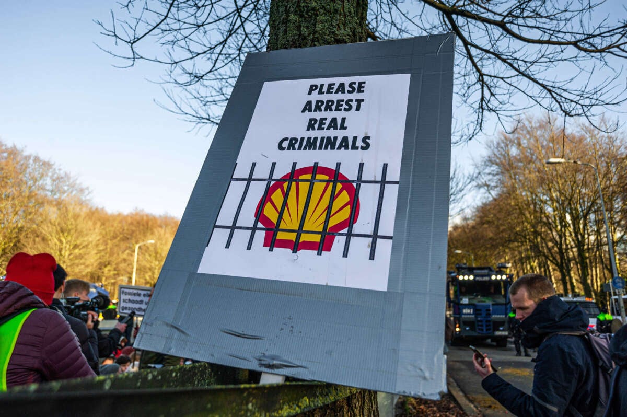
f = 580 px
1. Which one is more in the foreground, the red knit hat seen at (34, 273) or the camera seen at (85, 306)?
The red knit hat
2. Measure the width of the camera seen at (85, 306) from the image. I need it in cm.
About 15.7 cm
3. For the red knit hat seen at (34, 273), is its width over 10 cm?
Yes
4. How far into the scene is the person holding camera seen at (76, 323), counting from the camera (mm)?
About 3596 mm
